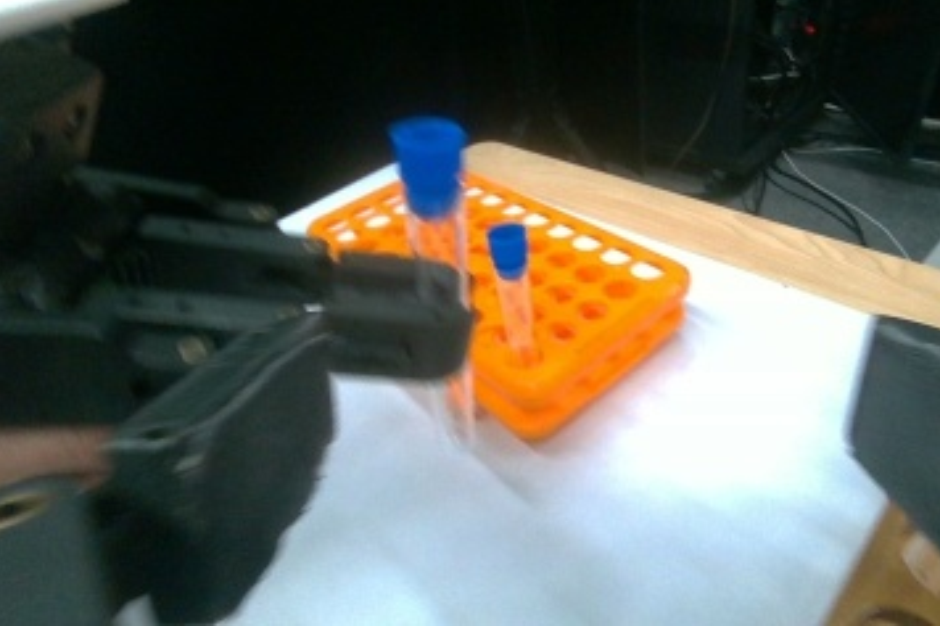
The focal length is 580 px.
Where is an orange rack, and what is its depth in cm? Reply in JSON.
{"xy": [608, 289], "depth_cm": 30.6}
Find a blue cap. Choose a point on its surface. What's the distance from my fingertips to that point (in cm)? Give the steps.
Where the fingertips would meet: pixel (577, 341), depth ≈ 11.2 cm
Blue cap: pixel (429, 138), depth ≈ 13.3 cm
Forward = object depth - fingertip depth = 13.3 - 11.2 = 2.1 cm
Right of the fingertips ≈ -3.3 cm
Down from the fingertips ≈ -4.6 cm
Total distance = √(forward² + right² + down²) = √(2.1² + (-3.3)² + (-4.6)²) = 6.0 cm
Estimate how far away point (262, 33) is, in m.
0.964
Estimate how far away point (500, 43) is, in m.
1.496
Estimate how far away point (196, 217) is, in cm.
16.6
